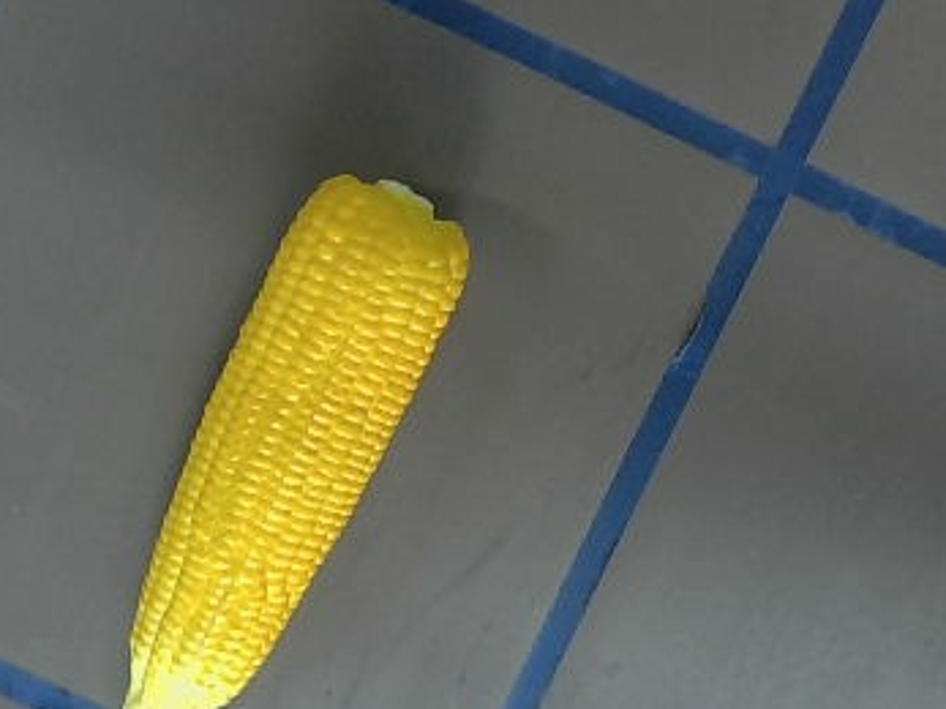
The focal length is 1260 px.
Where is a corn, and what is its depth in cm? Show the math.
Pixel: (363, 279)
Edges: (195, 440), (351, 513)
Span in pixels = √((351 − 195)² + (513 − 440)²) = 172 px
Real span ≈ 4.8 cm
Depth = focal length × real span ÷ span in pixels = 1260 × 4.8 ÷ 172 = 35.2 cm
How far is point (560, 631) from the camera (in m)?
0.386
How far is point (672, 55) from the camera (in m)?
0.370
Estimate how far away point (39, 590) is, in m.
0.388
